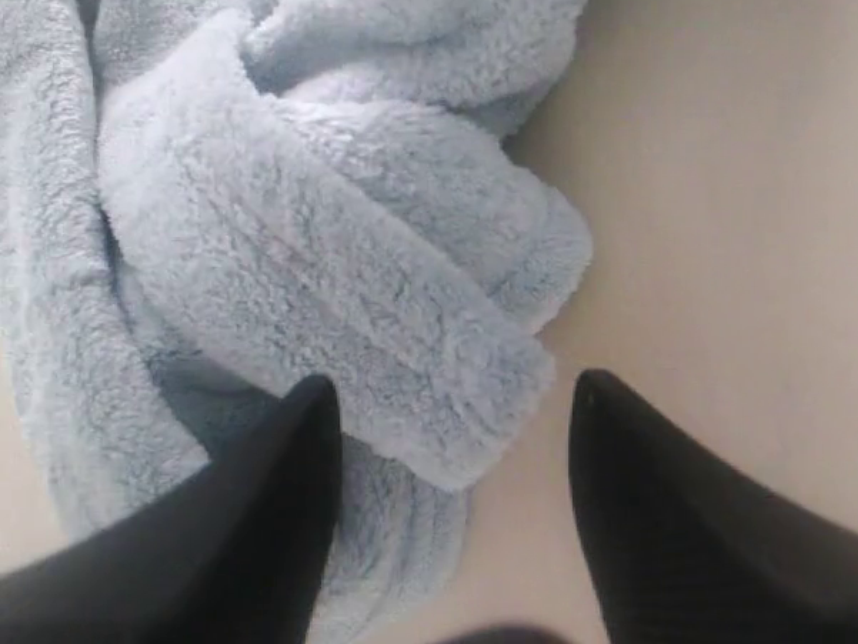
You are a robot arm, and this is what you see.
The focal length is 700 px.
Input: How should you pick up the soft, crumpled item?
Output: Pinch a raised fold and lift gently.
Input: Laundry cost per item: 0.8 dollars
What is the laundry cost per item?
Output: 0.8 dollars
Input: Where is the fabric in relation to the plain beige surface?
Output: The fabric is lying on top of the beige surface.
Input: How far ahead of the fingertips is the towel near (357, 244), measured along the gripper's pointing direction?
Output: 38 mm.
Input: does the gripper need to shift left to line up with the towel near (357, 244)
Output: Yes.
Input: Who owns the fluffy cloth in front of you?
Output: I can't tell from the photo who owns it.
